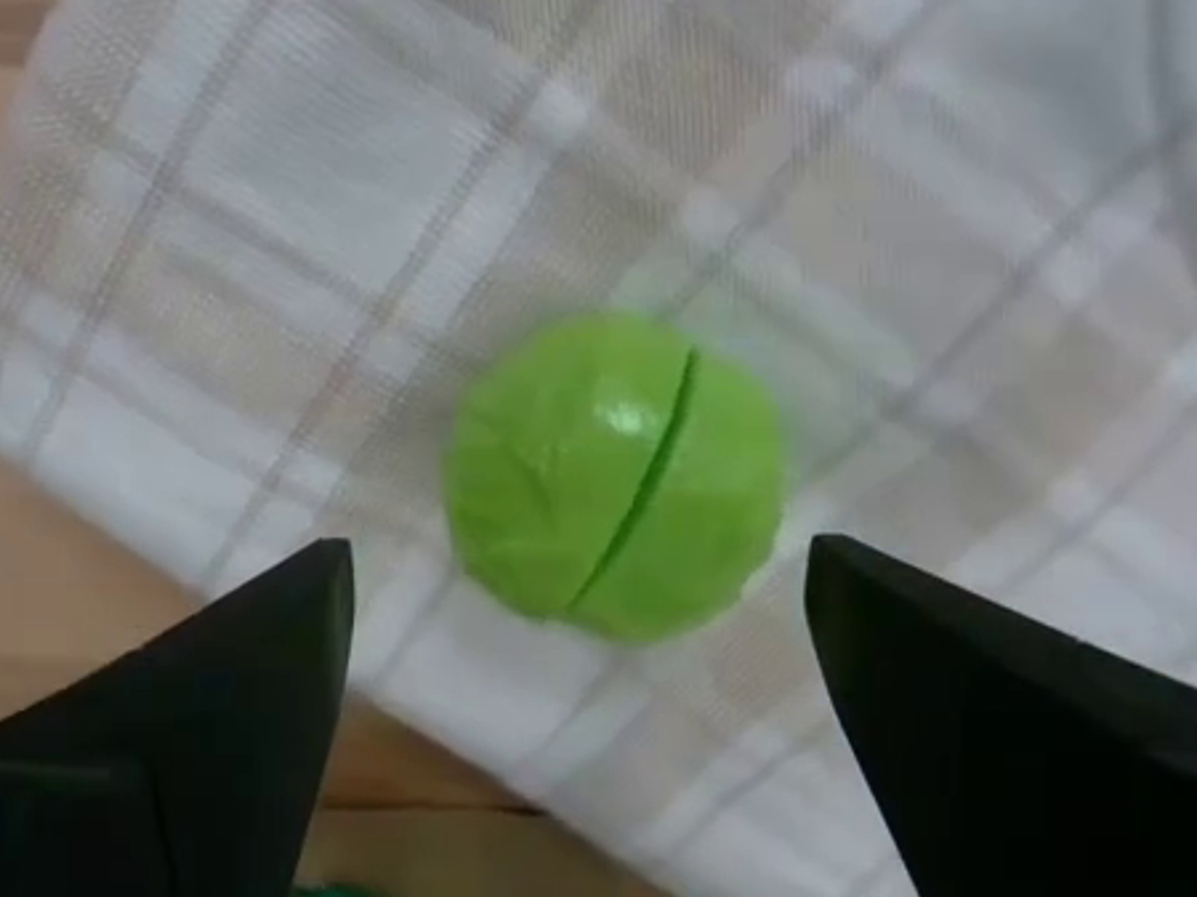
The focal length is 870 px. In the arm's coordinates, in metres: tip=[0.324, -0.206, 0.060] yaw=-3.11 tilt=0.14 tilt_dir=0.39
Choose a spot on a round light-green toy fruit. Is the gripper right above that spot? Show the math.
Round light-green toy fruit: pixel (618, 472)
Where the gripper would land: (595, 537)
Offset right in the picture ≈ 0.002 m
Offset up in the picture ≈ 0.009 m
Picture right, in the arm's axes = (cos(yaw), sin(yaw)) = (cos(-3.11), sin(-3.11)) = (-1.000, -0.032)
Picture up, in the arm's axes = (-sin(yaw), cos(yaw)) = (0.032, -1.000)
Move = offset right × picture right + offset up × picture up = 0.002 × (-1.000, -0.032) + 0.009 × (0.032, -1.000) = (-0.002, -0.009) m
Goal = tip + move = (0.324, -0.206) + (-0.002, -0.009) = (0.322, -0.215) m
Length of the move = √((-0.002)² + (-0.009)²) = 0.009 m
Lined up (within 0.02 m)? 0.009 < 0.02, so yes
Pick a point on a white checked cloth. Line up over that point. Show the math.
White checked cloth: pixel (1025, 240)
Where the gripper would land: (595, 537)
Offset right in the picture ≈ 0.063 m
Offset up in the picture ≈ 0.034 m
Picture right, in the arm's axes = (cos(yaw), sin(yaw)) = (cos(-3.11), sin(-3.11)) = (-1.000, -0.032)
Picture up, in the arm's axes = (-sin(yaw), cos(yaw)) = (0.032, -1.000)
Move = offset right × picture right + offset up × picture up = 0.063 × (-1.000, -0.032) + 0.034 × (0.032, -1.000) = (-0.062, -0.036) m
Goal = tip + move = (0.324, -0.206) + (-0.062, -0.036) = (0.262, -0.242) m
Length of the move = √((-0.062)² + (-0.036)²) = 0.072 m
Lined up to begin with (within 0.02 m)? 0.072 ≥ 0.02, so no
